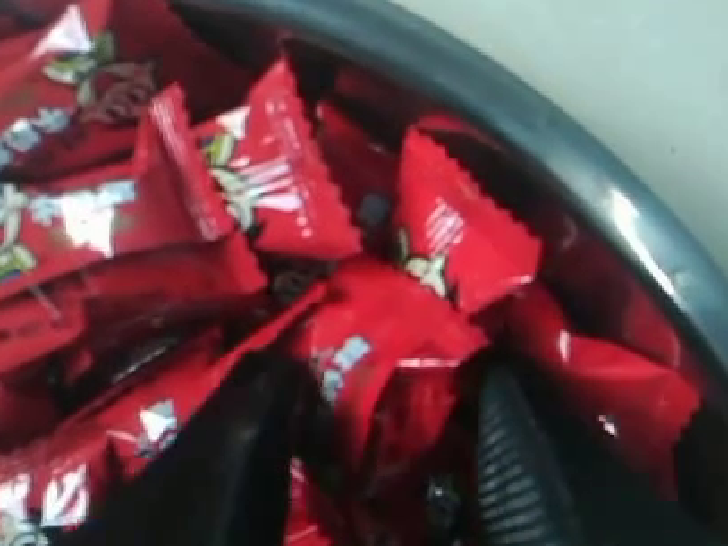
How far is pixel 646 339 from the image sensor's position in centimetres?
12.0

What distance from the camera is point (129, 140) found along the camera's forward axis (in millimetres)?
124

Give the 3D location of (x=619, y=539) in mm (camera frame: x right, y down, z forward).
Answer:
(21, 22, 76)

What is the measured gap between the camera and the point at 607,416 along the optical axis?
12.4 centimetres

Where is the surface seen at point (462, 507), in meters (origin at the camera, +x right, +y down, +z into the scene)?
(0.015, 0.034, 0.134)

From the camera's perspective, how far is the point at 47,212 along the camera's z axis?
0.114 m

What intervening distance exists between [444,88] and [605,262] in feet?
0.102

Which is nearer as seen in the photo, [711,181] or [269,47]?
[269,47]

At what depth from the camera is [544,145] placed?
0.352 feet

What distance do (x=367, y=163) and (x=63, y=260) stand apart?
4.2 cm

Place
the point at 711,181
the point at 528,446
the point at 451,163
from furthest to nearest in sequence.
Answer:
the point at 711,181 > the point at 451,163 > the point at 528,446

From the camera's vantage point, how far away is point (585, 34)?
0.140 m

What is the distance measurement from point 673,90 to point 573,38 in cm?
1.8

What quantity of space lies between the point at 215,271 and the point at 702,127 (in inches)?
3.21

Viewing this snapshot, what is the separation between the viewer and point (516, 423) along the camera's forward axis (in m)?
0.097

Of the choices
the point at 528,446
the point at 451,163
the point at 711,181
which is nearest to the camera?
the point at 528,446

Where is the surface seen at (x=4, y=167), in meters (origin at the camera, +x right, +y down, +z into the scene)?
(-0.048, -0.014, 0.120)

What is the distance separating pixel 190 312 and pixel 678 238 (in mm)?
70

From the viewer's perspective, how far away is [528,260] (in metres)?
0.106

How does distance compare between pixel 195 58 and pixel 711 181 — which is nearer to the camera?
pixel 195 58

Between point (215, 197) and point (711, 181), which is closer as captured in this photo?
point (215, 197)

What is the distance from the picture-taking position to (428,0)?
140 millimetres

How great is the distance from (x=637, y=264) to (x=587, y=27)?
49mm
